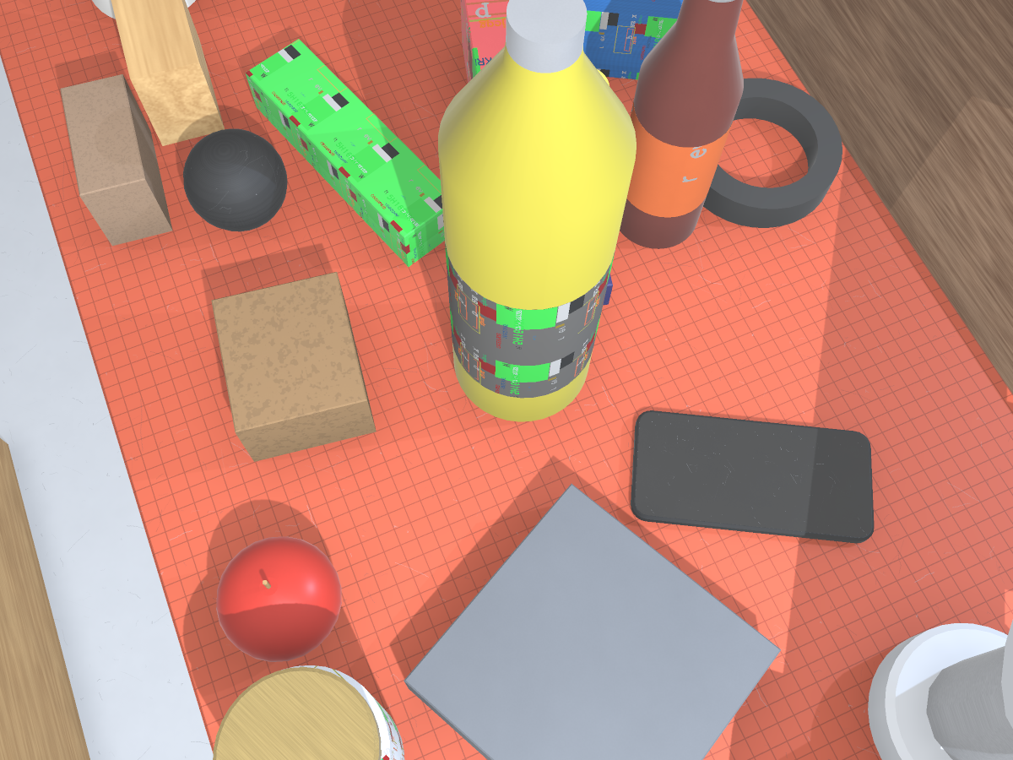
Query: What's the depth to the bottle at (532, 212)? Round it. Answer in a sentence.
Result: The depth is 43 cm.
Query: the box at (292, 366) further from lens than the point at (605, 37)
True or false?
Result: False.
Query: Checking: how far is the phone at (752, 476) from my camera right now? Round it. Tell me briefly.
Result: Roughly 63 cm from the viewpoint.
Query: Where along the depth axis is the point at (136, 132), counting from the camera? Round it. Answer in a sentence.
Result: Its depth is about 66 cm.
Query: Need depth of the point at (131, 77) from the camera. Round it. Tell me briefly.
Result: 66 cm, roughly.
